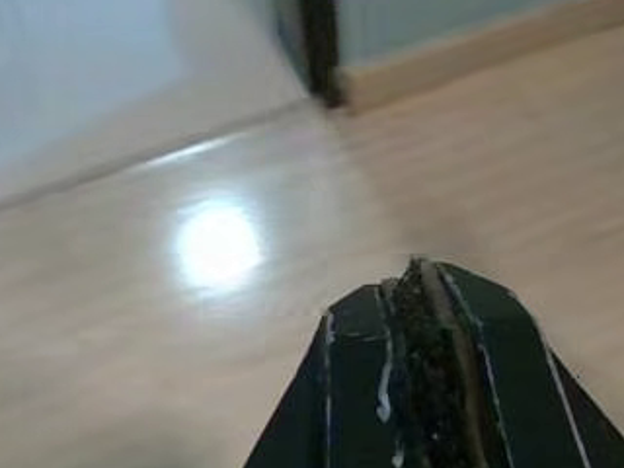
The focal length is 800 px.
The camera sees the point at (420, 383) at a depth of 2.9 inches.
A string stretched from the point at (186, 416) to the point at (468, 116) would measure 18.7 inches.
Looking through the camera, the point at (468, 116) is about 37.5 inches away.
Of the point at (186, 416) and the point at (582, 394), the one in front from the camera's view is the point at (582, 394).
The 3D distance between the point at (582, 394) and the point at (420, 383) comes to 0.6 inches.
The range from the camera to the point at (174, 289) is 34.2 inches.
